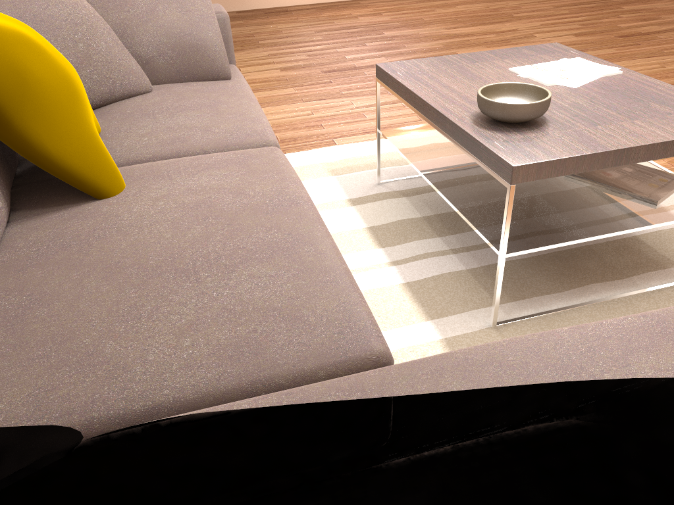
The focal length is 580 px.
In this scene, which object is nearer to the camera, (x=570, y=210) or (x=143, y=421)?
(x=143, y=421)

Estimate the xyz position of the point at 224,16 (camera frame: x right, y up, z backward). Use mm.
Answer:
(-487, 1020, -2516)

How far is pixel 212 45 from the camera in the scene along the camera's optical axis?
226 cm

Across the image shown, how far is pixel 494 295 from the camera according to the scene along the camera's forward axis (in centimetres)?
177

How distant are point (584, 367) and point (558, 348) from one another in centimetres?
6

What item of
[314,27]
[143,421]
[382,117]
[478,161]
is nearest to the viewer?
[143,421]

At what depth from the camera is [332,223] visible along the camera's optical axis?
2.44 m

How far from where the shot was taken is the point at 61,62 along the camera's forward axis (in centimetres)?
149

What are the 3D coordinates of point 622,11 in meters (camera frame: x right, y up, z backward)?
(2.84, 2.39, -5.79)

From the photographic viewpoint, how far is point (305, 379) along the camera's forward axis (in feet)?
3.07

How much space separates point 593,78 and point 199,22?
1496 millimetres

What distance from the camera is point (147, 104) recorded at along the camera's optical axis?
2031mm

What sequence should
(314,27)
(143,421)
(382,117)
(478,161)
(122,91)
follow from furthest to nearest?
(314,27) → (382,117) → (122,91) → (478,161) → (143,421)

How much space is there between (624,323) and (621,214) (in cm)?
98

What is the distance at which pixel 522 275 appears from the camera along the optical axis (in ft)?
6.77

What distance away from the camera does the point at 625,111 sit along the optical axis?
184 cm

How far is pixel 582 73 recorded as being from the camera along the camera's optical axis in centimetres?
218

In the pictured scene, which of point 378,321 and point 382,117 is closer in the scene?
point 378,321

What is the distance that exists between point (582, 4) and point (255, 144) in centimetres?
569

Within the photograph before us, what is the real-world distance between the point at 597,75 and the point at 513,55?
0.42 meters

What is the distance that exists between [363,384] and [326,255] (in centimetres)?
38

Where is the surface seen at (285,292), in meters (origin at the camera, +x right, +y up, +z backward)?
(-0.10, -0.07, -1.10)

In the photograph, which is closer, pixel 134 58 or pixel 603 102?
pixel 603 102
